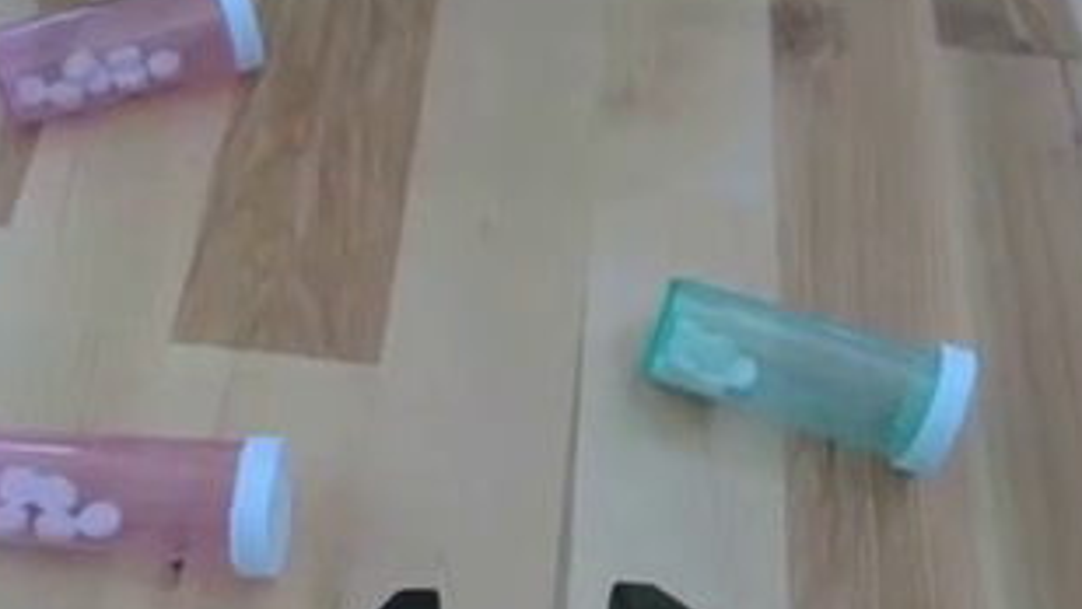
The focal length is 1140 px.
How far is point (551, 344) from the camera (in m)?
0.25
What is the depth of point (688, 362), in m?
0.23
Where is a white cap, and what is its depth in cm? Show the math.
Pixel: (267, 474)
Opposite edges: (255, 576), (267, 437)
Span in pixels = √((267 - 255)² + (576 - 437)²) = 140 px
Real span ≈ 2.6 cm
Depth = focal length · real span / span in pixels = 1140 · 2.6 / 140 = 21.2 cm
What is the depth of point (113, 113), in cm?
27.5
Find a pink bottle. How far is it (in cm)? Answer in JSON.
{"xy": [166, 36], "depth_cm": 26.9}
